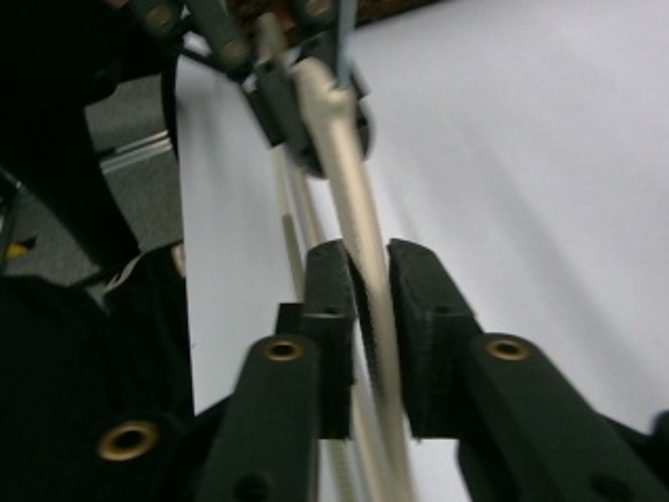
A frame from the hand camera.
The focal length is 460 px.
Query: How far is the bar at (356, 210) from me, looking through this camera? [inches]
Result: 4 inches
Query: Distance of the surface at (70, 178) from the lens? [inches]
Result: 18 inches
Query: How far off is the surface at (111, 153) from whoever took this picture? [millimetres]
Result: 1455 millimetres
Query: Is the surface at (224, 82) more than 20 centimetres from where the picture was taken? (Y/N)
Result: Y
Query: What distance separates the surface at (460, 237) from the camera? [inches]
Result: 9 inches
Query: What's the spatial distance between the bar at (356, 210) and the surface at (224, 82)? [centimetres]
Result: 29 centimetres
